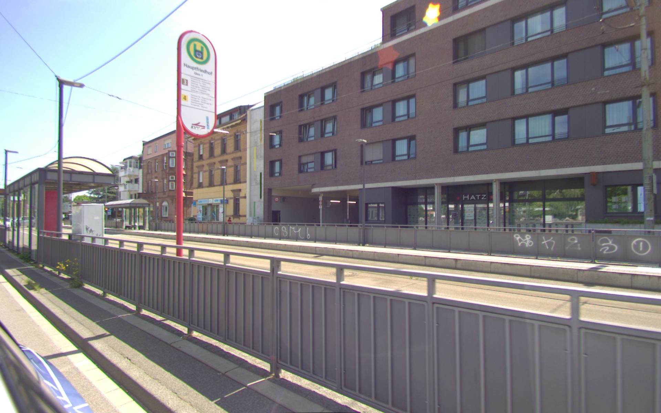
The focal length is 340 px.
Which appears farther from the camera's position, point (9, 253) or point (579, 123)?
point (579, 123)

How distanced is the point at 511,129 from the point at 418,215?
884 cm

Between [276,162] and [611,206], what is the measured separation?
2733cm

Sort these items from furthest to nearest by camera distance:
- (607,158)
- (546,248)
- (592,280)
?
(607,158), (546,248), (592,280)

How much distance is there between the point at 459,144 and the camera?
74.8 ft

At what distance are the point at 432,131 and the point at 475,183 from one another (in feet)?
14.8

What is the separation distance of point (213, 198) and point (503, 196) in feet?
111

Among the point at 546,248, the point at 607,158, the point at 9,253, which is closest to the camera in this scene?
the point at 546,248

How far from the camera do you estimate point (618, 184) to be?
17008 millimetres

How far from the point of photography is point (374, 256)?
40.5ft

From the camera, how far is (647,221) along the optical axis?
607 inches

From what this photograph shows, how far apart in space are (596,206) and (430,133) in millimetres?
10206

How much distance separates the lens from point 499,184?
21.0 m

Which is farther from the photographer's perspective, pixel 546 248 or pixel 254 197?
pixel 254 197

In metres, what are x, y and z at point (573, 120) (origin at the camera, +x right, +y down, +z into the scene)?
(13.12, -4.39, 18.19)

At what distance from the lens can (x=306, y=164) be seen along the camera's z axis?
1285 inches

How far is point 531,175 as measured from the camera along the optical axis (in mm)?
19418

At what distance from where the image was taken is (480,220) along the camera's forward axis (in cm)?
2347

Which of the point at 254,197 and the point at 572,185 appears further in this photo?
the point at 254,197

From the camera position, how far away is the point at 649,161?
632 inches

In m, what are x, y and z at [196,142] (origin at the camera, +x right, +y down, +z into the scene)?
(-18.09, -8.58, 48.07)

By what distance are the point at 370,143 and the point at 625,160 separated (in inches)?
613

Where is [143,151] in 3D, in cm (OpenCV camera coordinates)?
(-3286, -937, 6192)
